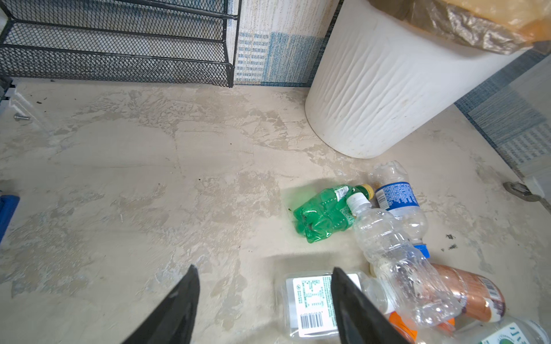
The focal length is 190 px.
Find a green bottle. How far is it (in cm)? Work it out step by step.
Location: (324, 215)
Opposite edges: (321, 191), (347, 228)
Size in the image = √((347 − 321)² + (228 − 191)²) = 45 px
Actual size ≈ 6.9 cm
Depth = focal length × actual size / size in the image = 190 × 6.9 / 45 = 29.1 cm
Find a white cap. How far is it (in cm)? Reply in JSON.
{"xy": [356, 199], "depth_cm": 30.9}
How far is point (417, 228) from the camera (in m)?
0.312
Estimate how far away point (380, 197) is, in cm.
35.0
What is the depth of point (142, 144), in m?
0.331
